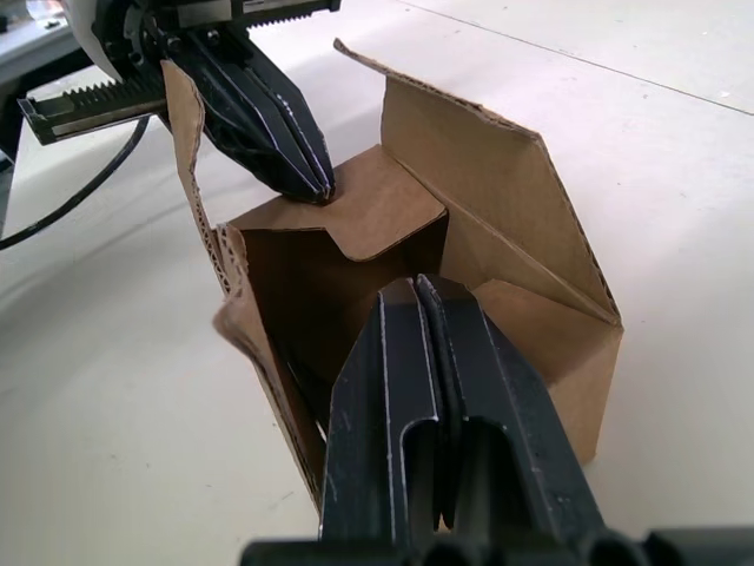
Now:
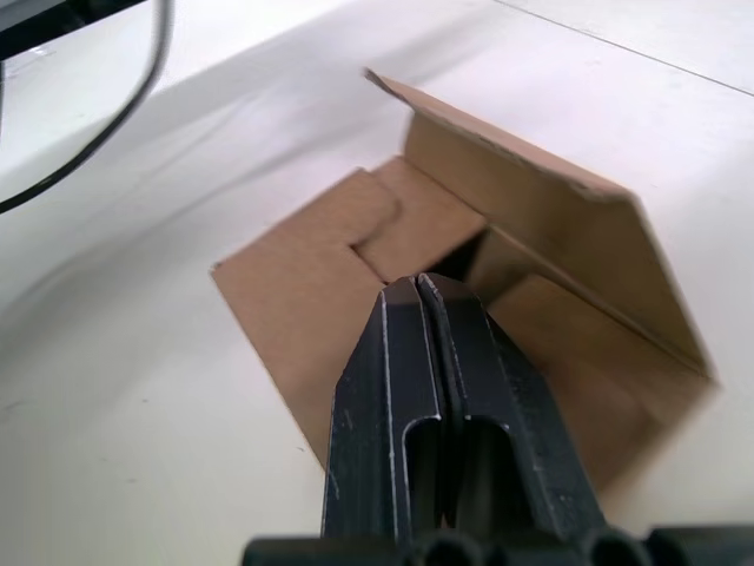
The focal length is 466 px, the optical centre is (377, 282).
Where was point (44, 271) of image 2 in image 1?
[42, 276]
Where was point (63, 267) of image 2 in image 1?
[60, 272]
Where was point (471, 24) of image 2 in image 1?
[456, 48]
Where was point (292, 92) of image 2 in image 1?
hidden
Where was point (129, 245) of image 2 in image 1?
[123, 251]
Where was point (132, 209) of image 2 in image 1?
[129, 219]
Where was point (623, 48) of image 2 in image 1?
[597, 66]
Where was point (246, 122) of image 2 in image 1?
hidden
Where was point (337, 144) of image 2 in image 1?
hidden
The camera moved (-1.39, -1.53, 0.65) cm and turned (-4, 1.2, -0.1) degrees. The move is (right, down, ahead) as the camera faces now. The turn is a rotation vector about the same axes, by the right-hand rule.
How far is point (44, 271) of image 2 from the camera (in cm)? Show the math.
Same point in image 1: (42, 276)
Lens distortion: small
Corrected for the turn = (42, 276) rotated by (4, -1.2, 0.1) degrees = (26, 242)
Disparity in y = 242 - 271 = -29 px
Pixels from centre = 242 - 282 = -40 px
Depth = (focal length × move down - pixels from centre × move ahead) / disparity = (466 × (-1.53) - (-40) × 0.65) / (-29) = (-712.98 - (-26)) / (-29) = -686.98 / (-29) = 23.7 cm
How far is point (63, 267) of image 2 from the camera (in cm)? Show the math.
Same point in image 1: (60, 272)
Lens distortion: small
Corrected for the turn = (60, 272) rotated by (4, -1.2, 0.1) degrees = (44, 238)
Disparity in y = 238 - 267 = -29 px
Pixels from centre = 238 - 282 = -44 px
Depth = (focal length × move down - pixels from centre × move ahead) / disparity = (466 × (-1.53) - (-44) × 0.65) / (-29) = (-712.98 - (-28.6)) / (-29) = -684.38 / (-29) = 23.6 cm
